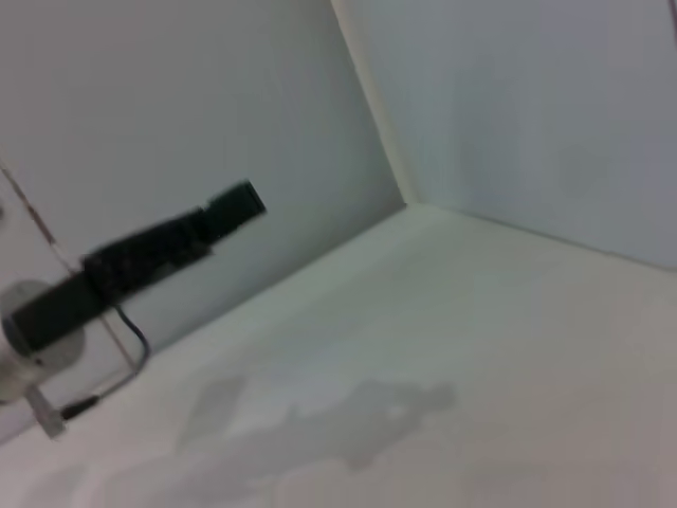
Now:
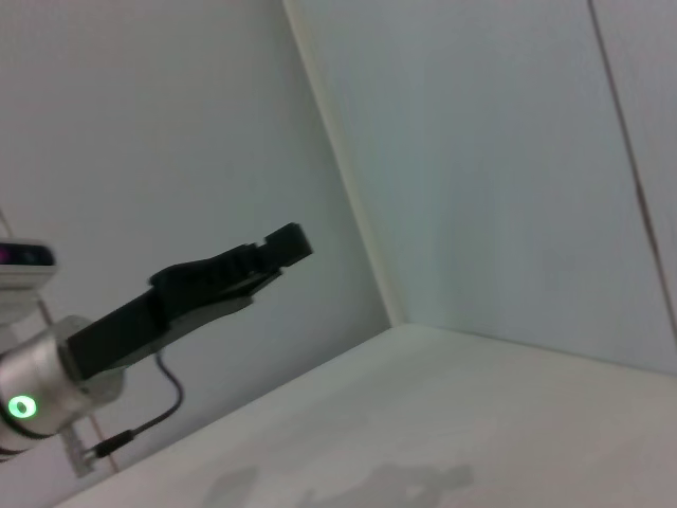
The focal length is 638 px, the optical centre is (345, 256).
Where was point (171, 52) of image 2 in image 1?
out of view
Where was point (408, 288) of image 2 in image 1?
[421, 170]
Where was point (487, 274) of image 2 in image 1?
[505, 162]
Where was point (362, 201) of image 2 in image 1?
[368, 75]
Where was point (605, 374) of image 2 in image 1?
[628, 276]
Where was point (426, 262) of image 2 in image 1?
[439, 145]
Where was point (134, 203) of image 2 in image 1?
[116, 96]
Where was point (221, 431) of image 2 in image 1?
[235, 325]
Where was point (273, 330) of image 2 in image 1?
[280, 220]
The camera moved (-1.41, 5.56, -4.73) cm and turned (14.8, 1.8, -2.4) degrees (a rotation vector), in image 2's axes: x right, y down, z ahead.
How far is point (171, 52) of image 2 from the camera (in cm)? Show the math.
Same point in image 1: out of view, so can't triangulate
Estimated depth ≈ 68.6 cm
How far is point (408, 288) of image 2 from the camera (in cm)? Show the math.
Same point in image 1: (421, 170)
Lens distortion: small
Corrected for the turn = (421, 170) rotated by (-14.8, -1.8, 2.4) degrees = (401, 339)
Shift in y = 339 − 288 = 51 px
Pixels from centre = 339 − 256 = 83 px
Depth = (focal length × move down − pixels from centre × move ahead) ÷ shift = (638 × 5.56 − 83 × (-4.73)) ÷ 51 = (3547.28 − (-392.59)) ÷ 51 = 3939.87 ÷ 51 = 77.3 cm
